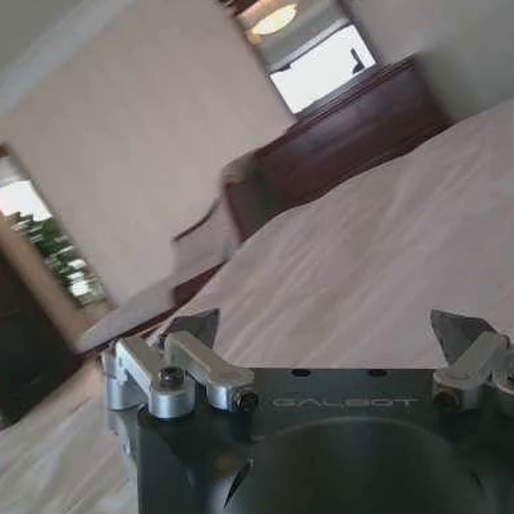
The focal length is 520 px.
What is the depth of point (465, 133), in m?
1.300
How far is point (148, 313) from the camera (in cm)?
354.2
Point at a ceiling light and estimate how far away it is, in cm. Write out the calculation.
Pixel: (282, 16)
Edge pixels: (255, 34), (296, 8)
Apparent span = √((296 - 255)² + (34 - 8)²) = 49 px
Real span ≈ 31.9 cm
Distance from the camera = focal length · real span / apparent span = 520 · 31.9 / 49 = 338.5 cm
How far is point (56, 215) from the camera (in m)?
4.376
